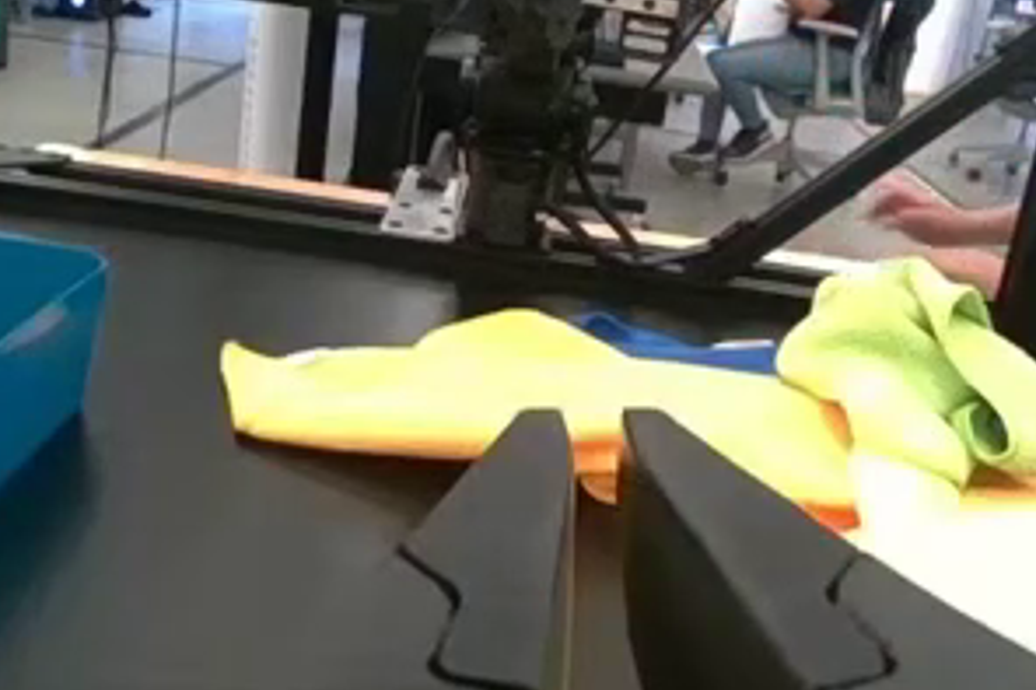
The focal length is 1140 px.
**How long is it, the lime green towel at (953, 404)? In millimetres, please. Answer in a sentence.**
The longest visible dimension of the lime green towel at (953, 404) is 134 mm.

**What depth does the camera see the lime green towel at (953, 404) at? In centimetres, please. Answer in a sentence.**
The lime green towel at (953, 404) sits 50.0 cm from the camera.

